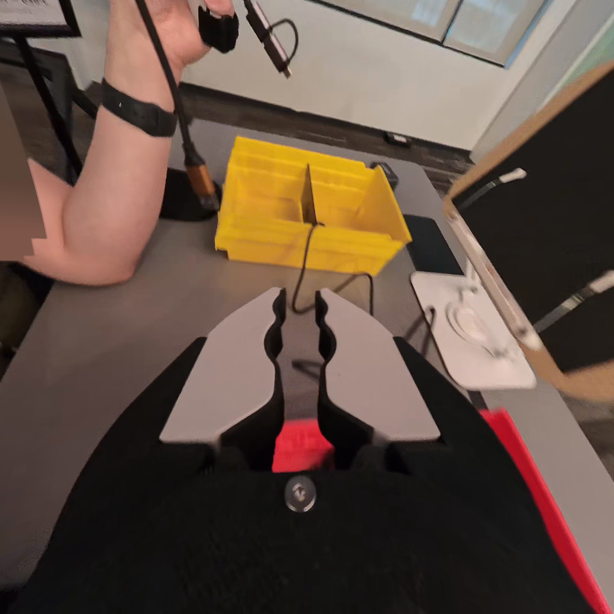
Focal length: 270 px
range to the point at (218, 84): 7.7 ft
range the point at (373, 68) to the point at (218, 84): 4.5 ft
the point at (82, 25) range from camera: 6.0 ft
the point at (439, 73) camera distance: 8.2 ft
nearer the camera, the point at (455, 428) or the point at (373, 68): The point at (455, 428)
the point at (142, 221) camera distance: 1.0 ft
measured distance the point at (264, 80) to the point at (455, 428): 10.2 ft
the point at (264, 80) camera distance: 7.8 ft
